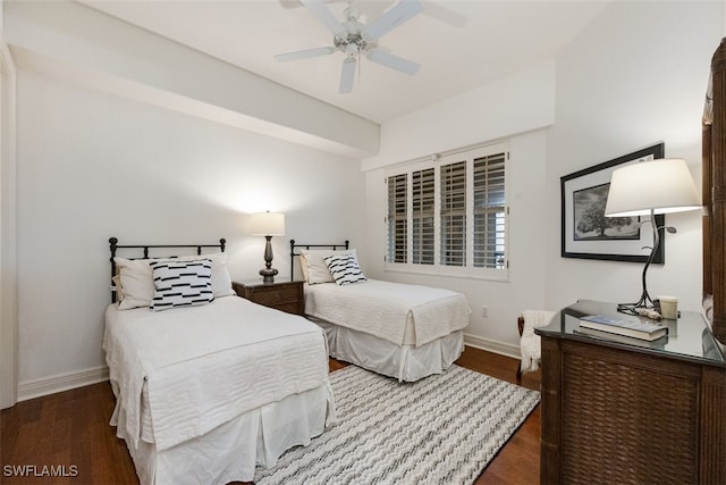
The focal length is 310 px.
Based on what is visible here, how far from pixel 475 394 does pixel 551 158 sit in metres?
2.26

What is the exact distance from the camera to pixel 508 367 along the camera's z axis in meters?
3.04

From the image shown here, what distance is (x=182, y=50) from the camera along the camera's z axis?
275 cm

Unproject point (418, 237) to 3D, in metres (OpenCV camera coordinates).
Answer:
(0.76, -0.06, 4.30)

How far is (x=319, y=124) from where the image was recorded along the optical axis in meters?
3.80

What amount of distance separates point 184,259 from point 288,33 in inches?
83.4

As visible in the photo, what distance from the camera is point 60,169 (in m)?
2.51

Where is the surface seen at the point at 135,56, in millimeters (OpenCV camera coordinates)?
(-1845, -1509, 2525)

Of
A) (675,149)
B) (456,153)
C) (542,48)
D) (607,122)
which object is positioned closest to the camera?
(675,149)

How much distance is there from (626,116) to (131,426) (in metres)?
3.41

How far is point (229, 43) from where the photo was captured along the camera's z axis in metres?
2.71

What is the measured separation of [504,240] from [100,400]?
389 centimetres

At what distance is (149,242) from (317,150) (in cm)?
235

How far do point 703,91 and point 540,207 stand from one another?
1.54 meters

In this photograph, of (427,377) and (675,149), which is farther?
(427,377)

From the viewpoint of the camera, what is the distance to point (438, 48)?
2.76m

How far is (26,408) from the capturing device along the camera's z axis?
87.7 inches

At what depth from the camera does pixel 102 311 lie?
8.86 feet

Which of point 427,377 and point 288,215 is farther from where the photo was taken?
point 288,215

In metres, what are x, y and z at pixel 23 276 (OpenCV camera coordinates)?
(-2.59, 0.26, 2.38)

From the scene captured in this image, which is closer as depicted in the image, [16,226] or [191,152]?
[16,226]

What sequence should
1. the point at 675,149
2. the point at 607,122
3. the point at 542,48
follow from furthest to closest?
the point at 542,48 → the point at 607,122 → the point at 675,149

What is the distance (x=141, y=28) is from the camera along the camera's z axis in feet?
8.30
